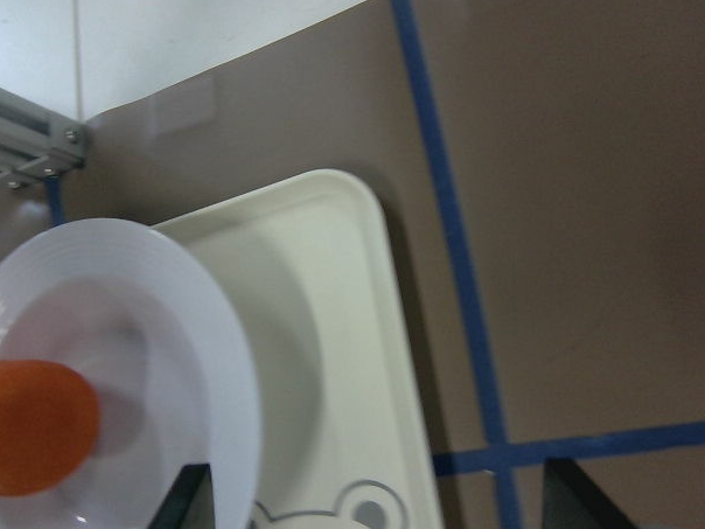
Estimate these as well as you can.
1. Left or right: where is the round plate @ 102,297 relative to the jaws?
Hmm, left.
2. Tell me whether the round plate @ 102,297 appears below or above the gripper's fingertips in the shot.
The round plate @ 102,297 appears above the gripper's fingertips in the shot.
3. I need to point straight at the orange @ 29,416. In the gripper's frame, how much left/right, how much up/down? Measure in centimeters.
The alignment correction needed for the orange @ 29,416 in the end effector's frame is 16.7 cm to the left and 2.6 cm down.
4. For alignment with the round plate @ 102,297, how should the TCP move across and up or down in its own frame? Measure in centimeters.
It's 14.1 cm to the left and 3.0 cm up in the gripper's frame.
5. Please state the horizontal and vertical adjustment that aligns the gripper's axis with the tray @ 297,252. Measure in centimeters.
The in-plane displacement from the gripper axis to the tray @ 297,252 amounts to 3.1 cm to the left and 5.6 cm up.
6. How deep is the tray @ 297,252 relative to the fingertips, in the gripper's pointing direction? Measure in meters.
I'd say 0.128 m.
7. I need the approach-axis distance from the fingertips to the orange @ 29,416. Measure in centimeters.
Roughly 11.2 cm ahead of the tips.
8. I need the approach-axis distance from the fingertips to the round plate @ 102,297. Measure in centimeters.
Around 14.6 cm forward.
